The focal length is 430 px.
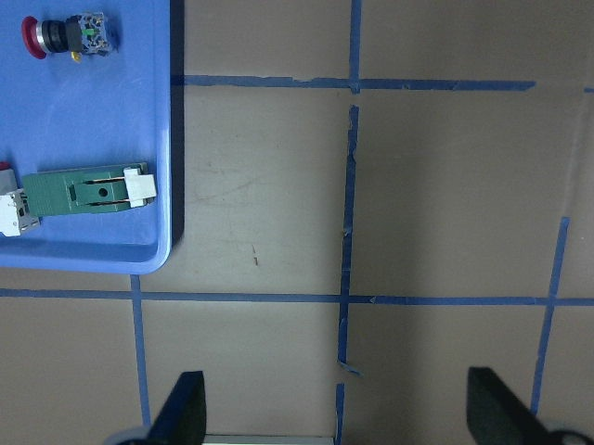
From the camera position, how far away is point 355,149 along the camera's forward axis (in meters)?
0.456

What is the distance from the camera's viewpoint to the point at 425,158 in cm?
45.8

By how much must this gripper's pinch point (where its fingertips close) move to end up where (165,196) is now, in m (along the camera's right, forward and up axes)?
(-0.149, 0.278, 0.086)

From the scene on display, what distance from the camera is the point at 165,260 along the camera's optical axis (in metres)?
0.456

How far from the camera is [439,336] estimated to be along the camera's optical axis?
0.510 meters

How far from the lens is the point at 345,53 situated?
432 mm

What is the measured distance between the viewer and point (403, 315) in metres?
0.503

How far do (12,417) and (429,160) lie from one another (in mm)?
595

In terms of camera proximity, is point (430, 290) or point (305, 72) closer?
point (305, 72)

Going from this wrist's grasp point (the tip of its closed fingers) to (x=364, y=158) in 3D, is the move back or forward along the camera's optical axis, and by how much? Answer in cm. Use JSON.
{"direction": "forward", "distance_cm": 29.8}

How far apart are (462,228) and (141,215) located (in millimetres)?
354

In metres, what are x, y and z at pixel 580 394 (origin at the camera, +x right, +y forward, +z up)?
(0.347, 0.529, -0.211)

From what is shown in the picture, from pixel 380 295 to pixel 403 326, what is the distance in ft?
0.162

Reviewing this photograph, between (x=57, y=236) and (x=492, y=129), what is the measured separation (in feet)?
1.592

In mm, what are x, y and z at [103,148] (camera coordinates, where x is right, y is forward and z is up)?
(-207, 455, 80)

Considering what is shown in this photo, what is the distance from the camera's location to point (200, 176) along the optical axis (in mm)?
463

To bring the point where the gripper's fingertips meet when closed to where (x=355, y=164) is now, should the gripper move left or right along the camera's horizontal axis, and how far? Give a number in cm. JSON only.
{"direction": "right", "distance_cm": 4.7}

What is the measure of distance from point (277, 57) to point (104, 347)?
387 mm

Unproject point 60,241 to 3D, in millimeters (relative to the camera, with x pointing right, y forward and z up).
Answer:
(-265, 478, -19)

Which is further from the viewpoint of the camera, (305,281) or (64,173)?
(305,281)

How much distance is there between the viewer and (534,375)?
52.3cm

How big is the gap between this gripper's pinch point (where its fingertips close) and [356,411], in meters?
0.418

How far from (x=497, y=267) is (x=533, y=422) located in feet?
1.350

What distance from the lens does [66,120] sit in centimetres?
44.9

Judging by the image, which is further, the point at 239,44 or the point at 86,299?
the point at 86,299
